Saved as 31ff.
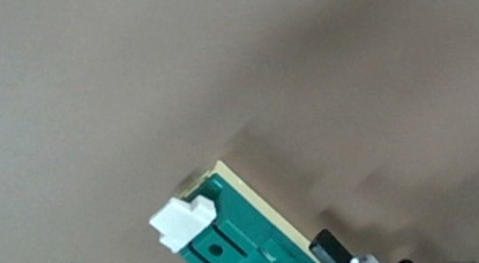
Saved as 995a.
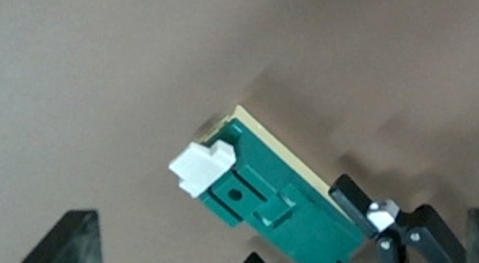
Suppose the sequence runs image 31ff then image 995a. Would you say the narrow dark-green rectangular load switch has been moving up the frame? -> Yes
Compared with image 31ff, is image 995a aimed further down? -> Yes
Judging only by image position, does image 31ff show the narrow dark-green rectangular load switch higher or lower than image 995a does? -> Lower
